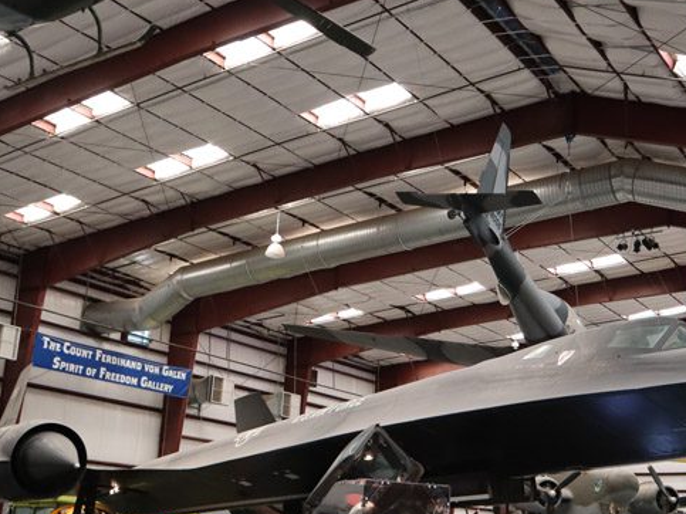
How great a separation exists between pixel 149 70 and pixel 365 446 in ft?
29.3

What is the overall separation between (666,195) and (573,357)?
10.9m

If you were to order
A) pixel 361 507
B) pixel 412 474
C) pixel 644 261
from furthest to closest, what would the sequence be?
pixel 644 261
pixel 412 474
pixel 361 507

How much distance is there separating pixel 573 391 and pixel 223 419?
2604 centimetres

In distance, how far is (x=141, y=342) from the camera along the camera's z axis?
2862cm

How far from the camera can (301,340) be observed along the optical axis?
34.2 m

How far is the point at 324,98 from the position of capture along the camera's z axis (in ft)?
56.9

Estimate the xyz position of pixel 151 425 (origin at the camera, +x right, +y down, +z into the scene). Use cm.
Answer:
(-595, 532, 2896)

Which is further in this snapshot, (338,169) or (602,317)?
(602,317)

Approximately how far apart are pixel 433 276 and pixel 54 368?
10800 millimetres

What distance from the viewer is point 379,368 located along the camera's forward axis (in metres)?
38.5

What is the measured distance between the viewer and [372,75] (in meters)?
16.5

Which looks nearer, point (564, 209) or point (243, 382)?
point (564, 209)

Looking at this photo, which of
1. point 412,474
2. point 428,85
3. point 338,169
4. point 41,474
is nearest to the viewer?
point 412,474

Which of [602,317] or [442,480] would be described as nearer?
[442,480]

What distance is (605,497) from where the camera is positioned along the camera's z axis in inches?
639

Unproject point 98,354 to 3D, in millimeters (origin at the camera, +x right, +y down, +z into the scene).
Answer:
(-5461, 2226, 21076)

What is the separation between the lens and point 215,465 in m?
12.2

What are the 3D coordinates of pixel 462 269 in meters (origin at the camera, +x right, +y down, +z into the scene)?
(3.42, 0.35, 25.39)

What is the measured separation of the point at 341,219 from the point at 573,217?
19.5 feet

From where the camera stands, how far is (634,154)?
758 inches

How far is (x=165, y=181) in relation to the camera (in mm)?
21036

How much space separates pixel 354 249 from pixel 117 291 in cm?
1042
